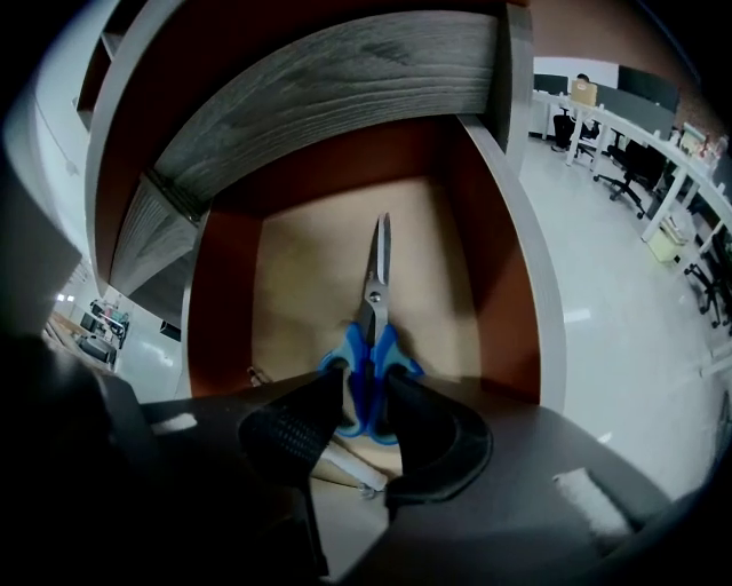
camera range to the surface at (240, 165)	82 millimetres
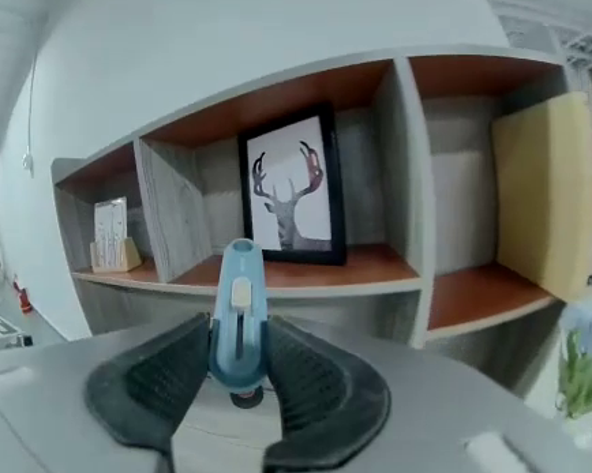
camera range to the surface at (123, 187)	345 millimetres
